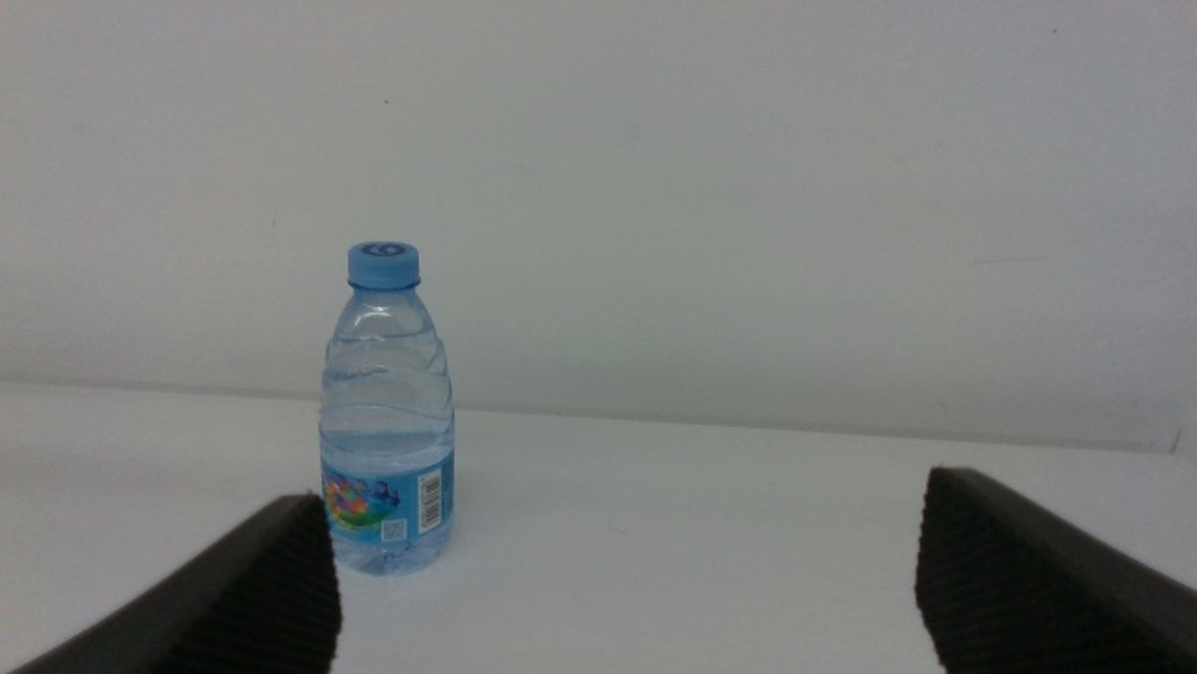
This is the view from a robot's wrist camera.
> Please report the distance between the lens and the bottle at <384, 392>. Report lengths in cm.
41.7
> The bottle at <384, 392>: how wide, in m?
0.066
